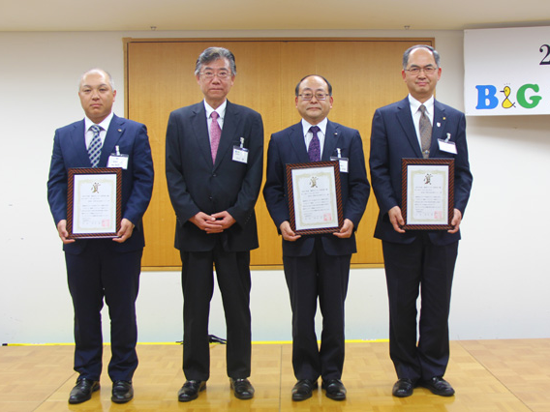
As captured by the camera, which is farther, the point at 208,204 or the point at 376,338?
the point at 376,338

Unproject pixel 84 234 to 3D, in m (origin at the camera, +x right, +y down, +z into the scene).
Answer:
(-0.99, 0.15, 2.75)

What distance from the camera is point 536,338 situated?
4.36m

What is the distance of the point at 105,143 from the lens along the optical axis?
113 inches

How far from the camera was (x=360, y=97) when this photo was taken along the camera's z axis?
4.36m

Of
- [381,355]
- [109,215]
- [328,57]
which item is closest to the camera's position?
[109,215]

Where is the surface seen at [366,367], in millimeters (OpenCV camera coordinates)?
(581, 1030, 3362)

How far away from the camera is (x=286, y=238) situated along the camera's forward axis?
2810 mm

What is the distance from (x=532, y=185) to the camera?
4.40 metres

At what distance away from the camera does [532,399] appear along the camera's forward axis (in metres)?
2.81

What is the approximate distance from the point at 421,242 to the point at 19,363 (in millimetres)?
2792

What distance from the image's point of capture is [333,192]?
278 centimetres

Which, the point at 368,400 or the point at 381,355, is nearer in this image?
the point at 368,400

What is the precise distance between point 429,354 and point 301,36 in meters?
2.73

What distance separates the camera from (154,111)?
4337 mm

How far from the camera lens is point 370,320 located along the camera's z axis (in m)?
4.39

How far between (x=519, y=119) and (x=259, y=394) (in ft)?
10.2

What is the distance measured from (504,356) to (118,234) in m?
2.67

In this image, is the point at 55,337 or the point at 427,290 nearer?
the point at 427,290

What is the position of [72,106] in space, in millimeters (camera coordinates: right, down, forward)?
(-1683, -823, 4395)

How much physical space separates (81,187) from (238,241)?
0.87 metres

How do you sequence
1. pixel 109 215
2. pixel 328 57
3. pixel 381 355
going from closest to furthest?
pixel 109 215
pixel 381 355
pixel 328 57

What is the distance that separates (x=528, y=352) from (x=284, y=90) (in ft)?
8.77
